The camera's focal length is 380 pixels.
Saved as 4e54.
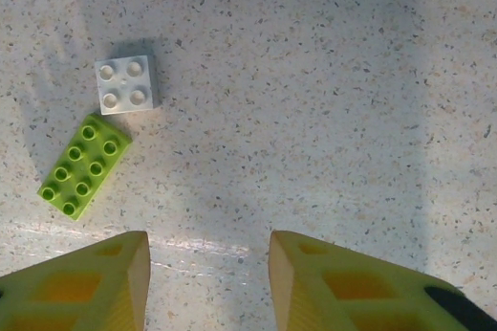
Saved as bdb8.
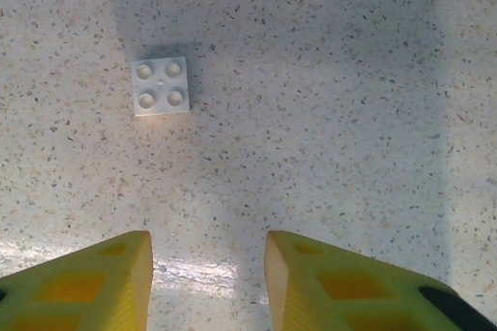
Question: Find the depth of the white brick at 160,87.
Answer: Approx. 21.1 cm.

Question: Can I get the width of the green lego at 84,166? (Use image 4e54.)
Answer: Approx. 3.1 cm.

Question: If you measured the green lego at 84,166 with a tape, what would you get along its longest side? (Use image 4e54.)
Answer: Approx. 6.5 cm.

